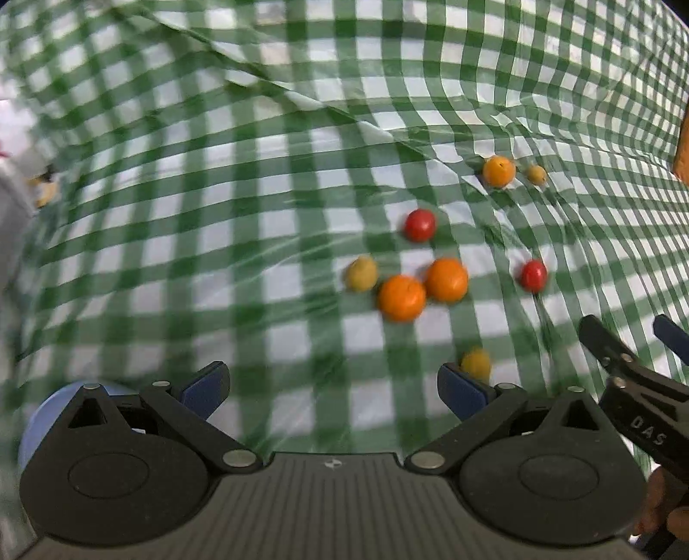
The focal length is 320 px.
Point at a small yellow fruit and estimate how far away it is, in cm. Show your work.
Position in the image: (362, 273)
Edges: (361, 256), (361, 291)
Span in the image = 291 - 256 = 35 px
Real span: about 2.9 cm
Distance from the camera = focal length * real span / span in the image = 320 * 2.9 / 35 = 26.5 cm
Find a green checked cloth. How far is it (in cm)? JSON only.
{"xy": [237, 148], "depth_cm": 32.9}
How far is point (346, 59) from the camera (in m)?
0.33
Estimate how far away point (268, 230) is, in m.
0.28
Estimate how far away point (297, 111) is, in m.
0.33
